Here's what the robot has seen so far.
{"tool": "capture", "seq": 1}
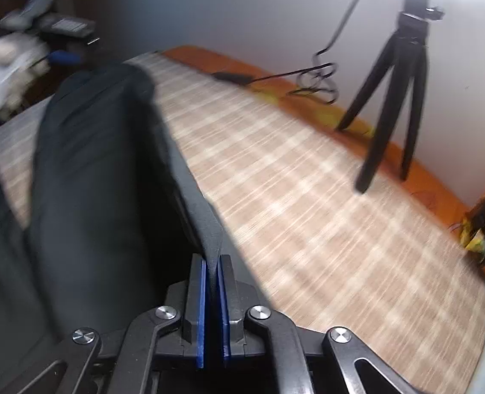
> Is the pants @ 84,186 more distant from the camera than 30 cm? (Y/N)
N
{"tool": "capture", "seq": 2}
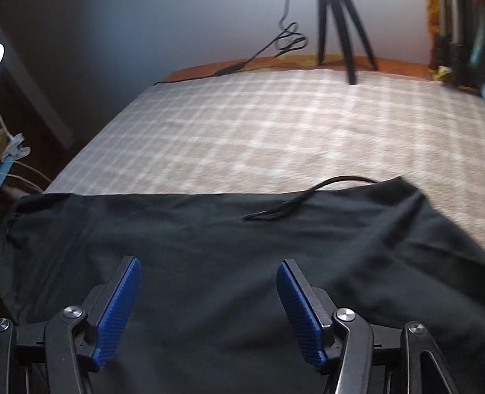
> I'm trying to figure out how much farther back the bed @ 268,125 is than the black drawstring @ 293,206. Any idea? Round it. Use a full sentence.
The camera's distance to the bed @ 268,125 is greater than its distance to the black drawstring @ 293,206 by 10 cm.
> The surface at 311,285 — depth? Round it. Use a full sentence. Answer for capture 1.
Seen from the camera, the surface at 311,285 lies at a depth of 19 cm.
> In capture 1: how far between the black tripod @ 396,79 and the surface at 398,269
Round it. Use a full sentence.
The actual distance between the black tripod @ 396,79 and the surface at 398,269 is close to 17 cm.
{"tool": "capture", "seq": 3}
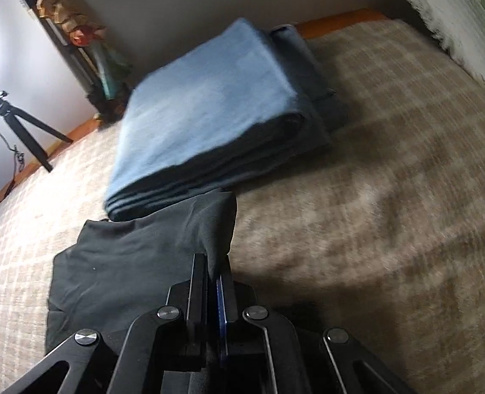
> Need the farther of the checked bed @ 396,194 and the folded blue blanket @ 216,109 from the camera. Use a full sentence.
Of the two, the checked bed @ 396,194 and the folded blue blanket @ 216,109, the farther is the folded blue blanket.
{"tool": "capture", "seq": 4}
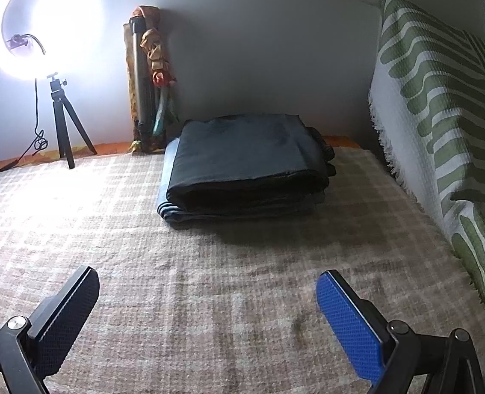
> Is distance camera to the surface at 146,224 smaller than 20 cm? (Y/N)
N
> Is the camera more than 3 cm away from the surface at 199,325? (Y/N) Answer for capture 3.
Y
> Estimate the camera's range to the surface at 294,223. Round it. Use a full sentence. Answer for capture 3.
The camera sees the surface at 294,223 at a depth of 20 cm.
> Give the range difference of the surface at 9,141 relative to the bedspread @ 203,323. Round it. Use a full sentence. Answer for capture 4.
The extra depth of the surface at 9,141 over the bedspread @ 203,323 is 25 cm.
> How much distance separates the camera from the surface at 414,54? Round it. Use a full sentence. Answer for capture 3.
The surface at 414,54 appears at a camera distance of 25 cm.
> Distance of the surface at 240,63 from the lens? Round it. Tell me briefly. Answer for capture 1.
The surface at 240,63 sits 42 cm from the camera.
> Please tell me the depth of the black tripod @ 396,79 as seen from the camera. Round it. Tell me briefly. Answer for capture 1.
The black tripod @ 396,79 sits 19 cm from the camera.
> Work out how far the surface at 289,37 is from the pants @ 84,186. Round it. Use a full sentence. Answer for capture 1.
The actual distance between the surface at 289,37 and the pants @ 84,186 is close to 33 cm.
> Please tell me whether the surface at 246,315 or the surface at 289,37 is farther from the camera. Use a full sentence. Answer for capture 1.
When the surface at 246,315 and the surface at 289,37 are compared by camera distance, the farther is the surface at 289,37.
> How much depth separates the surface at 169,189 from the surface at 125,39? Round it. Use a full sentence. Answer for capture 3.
Relative to the surface at 169,189, the surface at 125,39 is further back by 13 cm.
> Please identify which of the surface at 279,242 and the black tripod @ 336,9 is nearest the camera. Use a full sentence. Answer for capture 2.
Of the surface at 279,242 and the black tripod @ 336,9, the one in front from the camera's view is the surface at 279,242.
